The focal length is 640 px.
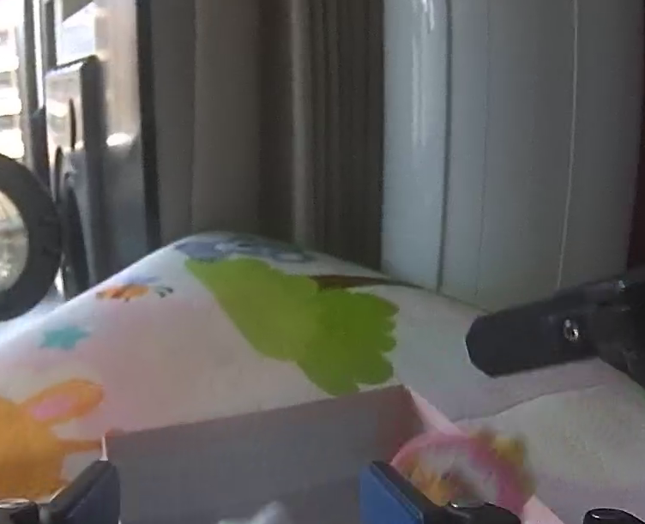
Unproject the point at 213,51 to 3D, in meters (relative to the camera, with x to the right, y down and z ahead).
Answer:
(-0.133, -0.270, 0.781)

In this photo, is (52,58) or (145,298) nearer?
(145,298)

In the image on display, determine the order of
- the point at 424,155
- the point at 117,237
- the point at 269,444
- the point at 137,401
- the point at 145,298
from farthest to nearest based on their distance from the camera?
the point at 117,237, the point at 424,155, the point at 145,298, the point at 137,401, the point at 269,444

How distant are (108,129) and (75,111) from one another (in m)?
0.153

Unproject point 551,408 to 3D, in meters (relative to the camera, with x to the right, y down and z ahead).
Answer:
(0.176, 0.107, 0.459)

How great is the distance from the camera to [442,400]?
47.2 cm

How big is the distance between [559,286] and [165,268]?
42.3 centimetres

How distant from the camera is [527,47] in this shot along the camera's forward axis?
0.604 m

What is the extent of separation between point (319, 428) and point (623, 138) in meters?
0.501

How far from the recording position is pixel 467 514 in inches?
3.80

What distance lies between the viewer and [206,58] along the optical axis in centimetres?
78.3

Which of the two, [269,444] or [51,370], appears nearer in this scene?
[269,444]

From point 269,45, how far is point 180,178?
21.3 cm

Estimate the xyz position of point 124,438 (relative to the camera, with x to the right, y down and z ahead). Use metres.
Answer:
(-0.102, 0.091, 0.314)

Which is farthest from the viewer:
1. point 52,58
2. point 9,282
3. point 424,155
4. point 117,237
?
point 52,58

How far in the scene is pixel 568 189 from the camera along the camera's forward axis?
0.645 m

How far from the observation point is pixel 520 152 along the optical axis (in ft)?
2.095

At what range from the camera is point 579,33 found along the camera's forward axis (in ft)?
1.947

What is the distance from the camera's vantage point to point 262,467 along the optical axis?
0.345 meters

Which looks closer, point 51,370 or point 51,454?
point 51,454

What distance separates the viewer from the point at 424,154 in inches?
28.08

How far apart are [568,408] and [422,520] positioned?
40.5 centimetres

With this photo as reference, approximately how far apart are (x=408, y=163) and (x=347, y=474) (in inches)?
17.89
